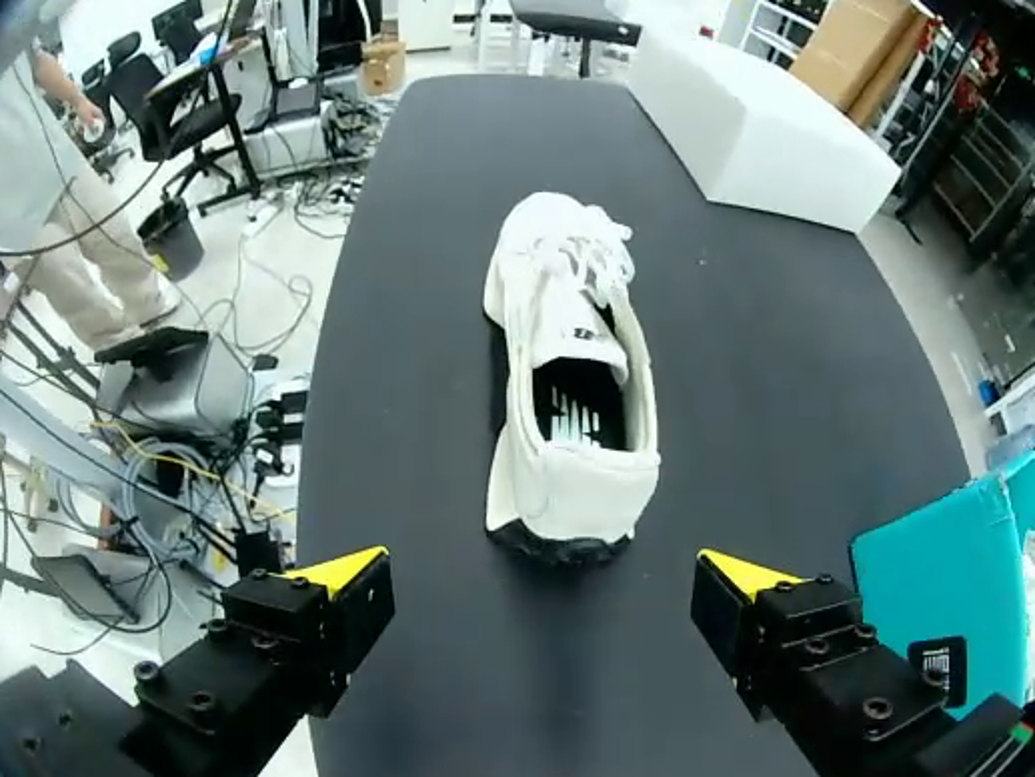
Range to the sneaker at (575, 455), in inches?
7 in from the camera.
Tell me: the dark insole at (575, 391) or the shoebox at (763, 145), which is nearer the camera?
The nearer one is the dark insole.
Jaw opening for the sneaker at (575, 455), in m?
Something like 0.07 m.
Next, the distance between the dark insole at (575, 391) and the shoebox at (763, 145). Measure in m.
That's roughly 0.38 m.
